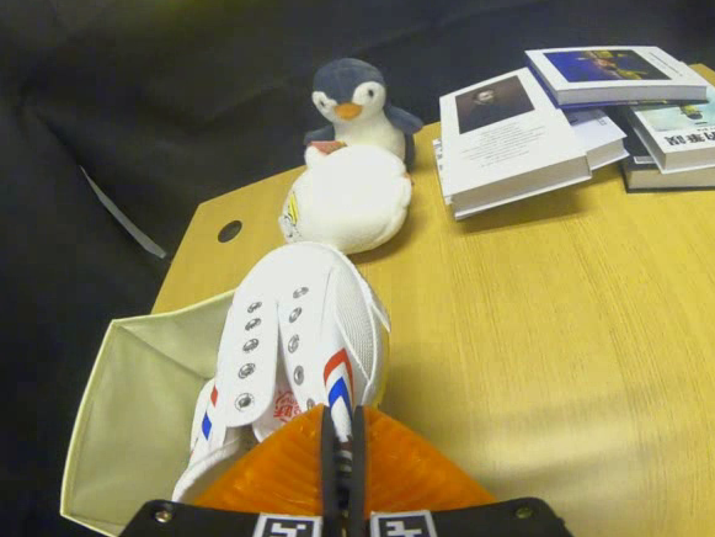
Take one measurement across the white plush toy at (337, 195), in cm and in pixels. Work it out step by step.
Physical size ≈ 15.1 cm
Edges: (290, 186), (406, 209)
Apparent size = √((406 - 290)² + (209 - 186)²) = 118 px
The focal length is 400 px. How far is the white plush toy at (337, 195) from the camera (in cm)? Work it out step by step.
Distance = focal length · physical size / apparent size = 400 · 15.1 / 118 = 51.2 cm
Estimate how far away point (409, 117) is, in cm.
54.4
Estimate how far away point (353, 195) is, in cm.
47.8
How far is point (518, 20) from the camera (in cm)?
57.6
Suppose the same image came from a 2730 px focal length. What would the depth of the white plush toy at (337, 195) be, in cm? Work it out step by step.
Distance = focal length · physical size / apparent size = 2730 · 15.1 / 118 = 349.3 cm
